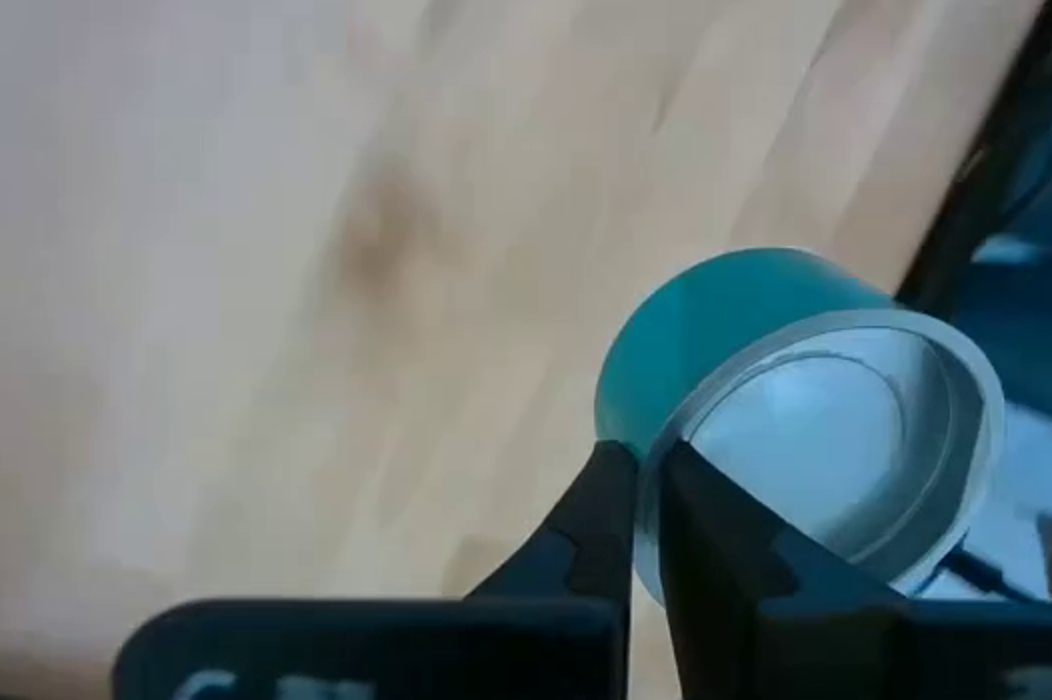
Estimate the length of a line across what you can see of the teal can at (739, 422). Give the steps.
Actual span ≈ 7.3 cm
Edge pixels: (597, 430), (1001, 410)
Apparent span = √((1001 - 597)² + (430 - 410)²) = 404 px
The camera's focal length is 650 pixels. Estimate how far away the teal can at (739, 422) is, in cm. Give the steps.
Depth = focal length · actual span / apparent span = 650 · 7.3 / 404 = 11.7 cm
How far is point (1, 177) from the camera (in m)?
0.194
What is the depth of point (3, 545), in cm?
21.7
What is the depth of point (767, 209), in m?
0.273
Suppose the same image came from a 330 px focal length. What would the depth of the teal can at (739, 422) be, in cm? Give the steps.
Depth = focal length · actual span / apparent span = 330 · 7.3 / 404 = 6.0 cm
